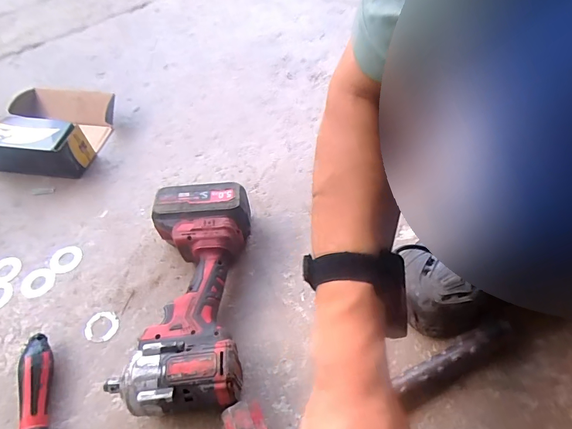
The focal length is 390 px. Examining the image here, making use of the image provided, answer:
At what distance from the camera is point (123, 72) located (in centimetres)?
81.8

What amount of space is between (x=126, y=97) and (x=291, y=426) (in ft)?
2.149

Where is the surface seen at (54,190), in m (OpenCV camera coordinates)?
(-0.373, -0.039, 0.624)

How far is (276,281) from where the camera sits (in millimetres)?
508

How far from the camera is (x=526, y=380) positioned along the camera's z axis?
0.413 meters

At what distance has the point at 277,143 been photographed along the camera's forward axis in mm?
654

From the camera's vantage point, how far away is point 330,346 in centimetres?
27.1

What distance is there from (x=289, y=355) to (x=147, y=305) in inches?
7.56

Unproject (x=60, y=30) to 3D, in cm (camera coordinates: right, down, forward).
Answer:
(-54.4, -44.4, 93.4)

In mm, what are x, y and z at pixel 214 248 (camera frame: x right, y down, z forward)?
(-87, 42, 469)

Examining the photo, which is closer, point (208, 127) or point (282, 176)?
point (282, 176)

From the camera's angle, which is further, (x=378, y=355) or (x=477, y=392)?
(x=477, y=392)

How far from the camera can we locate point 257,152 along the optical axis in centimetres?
64.7

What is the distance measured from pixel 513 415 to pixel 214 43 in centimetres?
81.9

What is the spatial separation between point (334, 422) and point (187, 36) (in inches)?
33.87

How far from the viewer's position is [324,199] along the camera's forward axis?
0.303 meters

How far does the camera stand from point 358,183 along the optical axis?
11.54 inches

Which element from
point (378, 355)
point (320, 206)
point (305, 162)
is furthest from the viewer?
point (305, 162)

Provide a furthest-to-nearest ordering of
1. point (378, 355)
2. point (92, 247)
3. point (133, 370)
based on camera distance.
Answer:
point (92, 247) → point (133, 370) → point (378, 355)

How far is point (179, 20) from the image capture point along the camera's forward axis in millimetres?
908

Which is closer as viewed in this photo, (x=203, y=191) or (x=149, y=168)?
(x=203, y=191)

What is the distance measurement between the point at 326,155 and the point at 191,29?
2.404ft

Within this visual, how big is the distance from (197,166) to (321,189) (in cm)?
37.6
